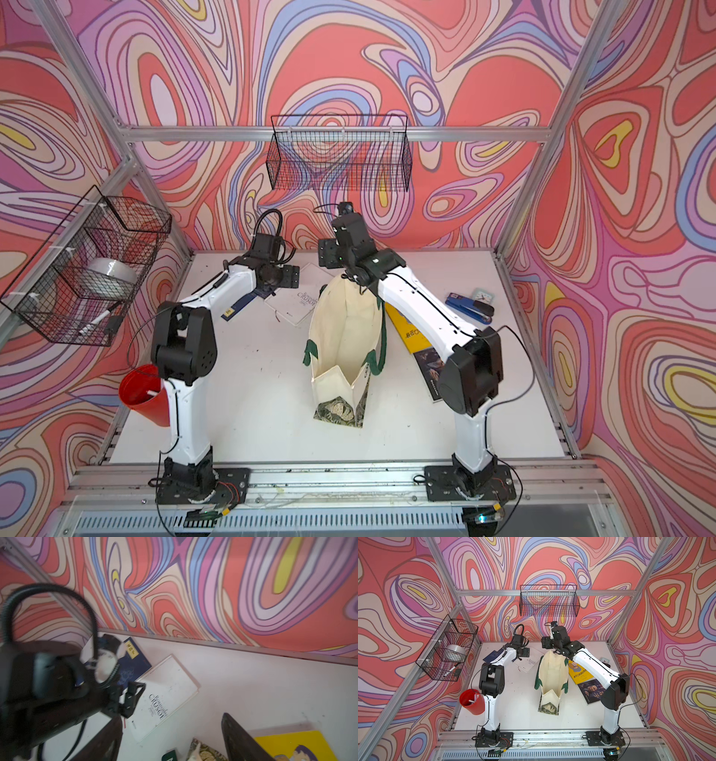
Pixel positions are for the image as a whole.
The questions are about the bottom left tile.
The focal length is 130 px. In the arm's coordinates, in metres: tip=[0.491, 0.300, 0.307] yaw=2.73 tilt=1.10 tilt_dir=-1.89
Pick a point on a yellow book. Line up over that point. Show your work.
Yellow book: pixel (294, 744)
Going straight down, the gripper lands at: (193, 739)
Offset right in the image ~ 0.226 m
Offset up in the image ~ -0.010 m
Image right, in the arm's axes = (cos(yaw), sin(yaw)) = (cos(2.73), sin(2.73)) = (-0.916, 0.400)
Image up, in the arm's axes = (-sin(yaw), cos(yaw)) = (-0.400, -0.916)
Move = offset right * image right + offset up * image up = 0.226 * (-0.916, 0.400) + (-0.010) * (-0.400, -0.916) = (-0.203, 0.100) m
Target = tip + move = (0.491, 0.300) + (-0.203, 0.100) = (0.288, 0.400) m
Length of the move = sqrt((-0.203)**2 + 0.100**2) = 0.226 m
Lined up to begin with (within 0.02 m)? 0.226 >= 0.02, so no
